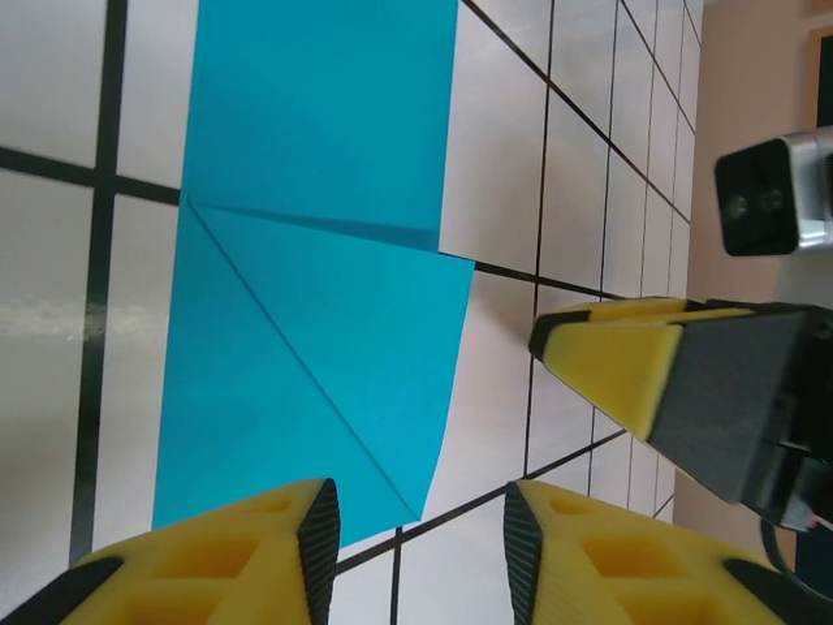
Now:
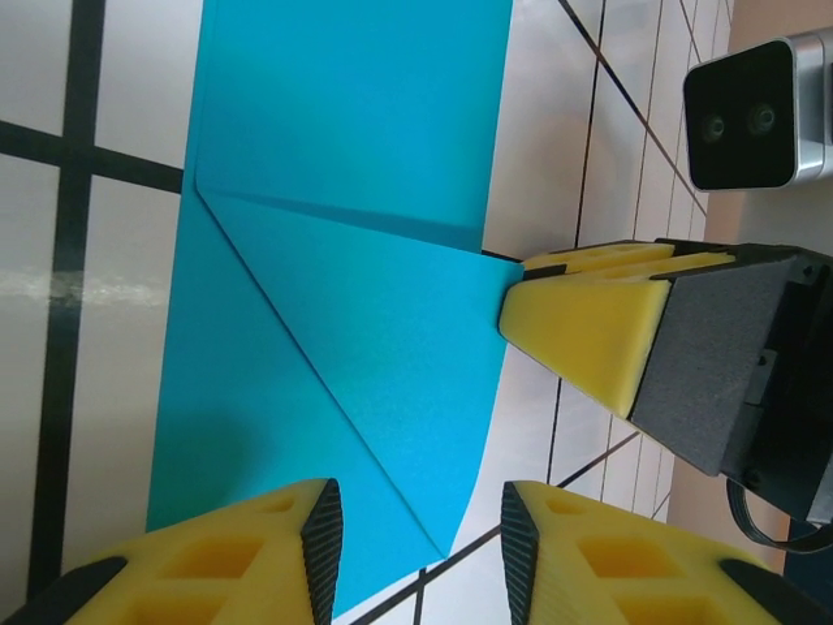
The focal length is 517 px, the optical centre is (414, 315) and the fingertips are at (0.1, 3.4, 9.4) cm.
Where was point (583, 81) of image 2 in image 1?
[535, 106]
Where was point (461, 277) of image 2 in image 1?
[424, 276]
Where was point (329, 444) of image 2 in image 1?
[315, 424]
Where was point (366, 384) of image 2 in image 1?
[346, 371]
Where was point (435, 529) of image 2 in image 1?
[406, 491]
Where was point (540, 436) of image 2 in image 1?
[515, 417]
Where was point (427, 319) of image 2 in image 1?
[396, 314]
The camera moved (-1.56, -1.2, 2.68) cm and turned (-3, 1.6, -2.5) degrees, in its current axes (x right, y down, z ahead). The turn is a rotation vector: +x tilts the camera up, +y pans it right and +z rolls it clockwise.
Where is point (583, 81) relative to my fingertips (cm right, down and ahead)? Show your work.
In image 1: (535, 106)
Lens distortion: small
Corrected for the turn = (535, 106) rotated by (3, -1.6, 2.5) degrees = (532, 81)
Disparity in x = 532 - 583 = -51 px
Pixels from centre = 532 - 414 = 118 px
Depth = (focal length × move right - pixels from centre × move ahead) / disparity = (517 × (-1.56) - 118 × 2.68) / (-51) = (-806.52 - 316.24) / (-51) = -1122.76 / (-51) = 22.0 cm
Right of the camera ≈ 7.3 cm
Down from the camera ≈ -10.1 cm
From the fingertips = (right, down, depth) - fingertips = (7.3, -10.1, 22.0) - (0.1, 3.4, 9.4) = (7.2, -13.5, 12.6) cm
Between the fingers? no
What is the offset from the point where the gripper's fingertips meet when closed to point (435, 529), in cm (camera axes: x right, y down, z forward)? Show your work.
In image 1: (406, 491)
Lens distortion: small
Corrected for the turn = (406, 491) rotated by (3, -1.6, 2.5) degrees = (385, 461)
Disparity in y = 461 - 529 = -68 px
Pixels from centre = 461 - 315 = 146 px
Depth = (focal length × move down - pixels from centre × move ahead) / disparity = (517 × (-1.2) - 146 × 2.68) / (-68) = (-620.4 - 391.28) / (-68) = -1011.68 / (-68) = 14.9 cm
Right of the camera = (x - centre x) × depth / focal length = (435 - 414) × 14.9 / 517 = 0.6 cm
Down from the camera = (y - centre y) × depth / focal length = (529 - 315) × 14.9 / 517 = 6.2 cm
From the fingertips = (right, down, depth) - fingertips = (0.6, 6.2, 14.9) - (0.1, 3.4, 9.4) = (0.5, 2.8, 5.5) cm
Between the fingers? no
